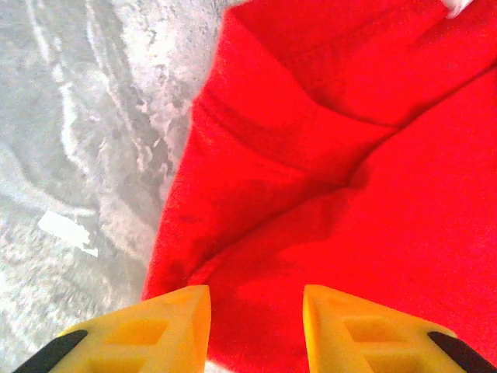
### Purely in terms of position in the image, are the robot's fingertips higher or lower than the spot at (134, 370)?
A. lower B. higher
B.

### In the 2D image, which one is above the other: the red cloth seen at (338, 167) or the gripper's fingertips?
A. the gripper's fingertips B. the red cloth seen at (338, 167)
B.

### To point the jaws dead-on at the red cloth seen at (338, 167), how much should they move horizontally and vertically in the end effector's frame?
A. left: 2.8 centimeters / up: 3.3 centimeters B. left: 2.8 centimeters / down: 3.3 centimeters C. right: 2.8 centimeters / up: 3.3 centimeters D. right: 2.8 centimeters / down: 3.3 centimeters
C.

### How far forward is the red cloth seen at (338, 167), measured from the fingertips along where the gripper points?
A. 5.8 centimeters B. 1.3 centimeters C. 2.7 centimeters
C.

